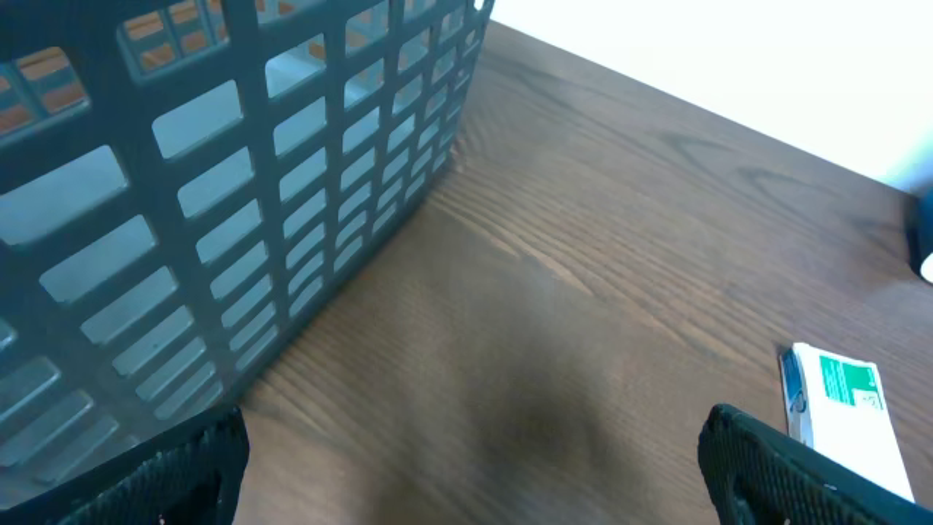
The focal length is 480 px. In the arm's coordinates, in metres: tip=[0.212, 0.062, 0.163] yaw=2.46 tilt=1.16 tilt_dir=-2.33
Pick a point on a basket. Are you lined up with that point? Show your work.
Basket: pixel (228, 129)
Going straight down, the gripper lands: below the picture
Error right in the picture ≈ -0.071 m
Error up in the picture ≈ 0.078 m
Picture right, in the arm's axes = (cos(yaw), sin(yaw)) = (cos(2.46), sin(2.46)) = (-0.777, 0.630)
Picture up, in the arm's axes = (-sin(yaw), cos(yaw)) = (-0.630, -0.777)
Move = error right · picture right + error up · picture up = -0.071 · (-0.777, 0.630) + 0.078 · (-0.630, -0.777) = (0.006, -0.105) m
Goal = tip + move = (0.212, 0.062) + (0.006, -0.105) = (0.218, -0.043) m
Distance to move = √(0.006² + (-0.105)²) = 0.105 m
Lined up (within 0.02 m)? 0.105 ≥ 0.02, so no
